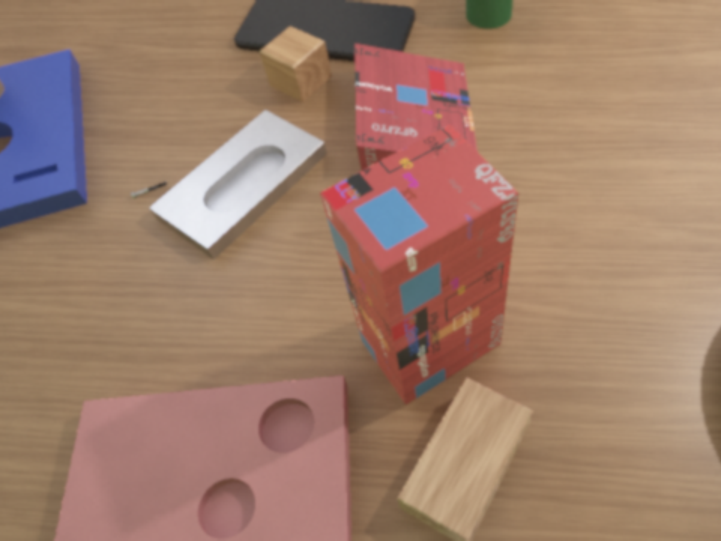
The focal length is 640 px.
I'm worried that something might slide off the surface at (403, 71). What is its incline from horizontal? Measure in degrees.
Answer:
19 degrees
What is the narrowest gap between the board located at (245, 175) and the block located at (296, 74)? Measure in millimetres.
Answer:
29 mm
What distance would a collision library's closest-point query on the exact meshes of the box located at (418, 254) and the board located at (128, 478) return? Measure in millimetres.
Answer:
21 mm
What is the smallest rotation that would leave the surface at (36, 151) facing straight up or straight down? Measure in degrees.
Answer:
0 degrees
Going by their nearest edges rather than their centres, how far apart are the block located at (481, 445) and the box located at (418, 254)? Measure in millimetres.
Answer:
12 mm
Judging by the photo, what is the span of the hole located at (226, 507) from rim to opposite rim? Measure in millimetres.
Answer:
29 mm
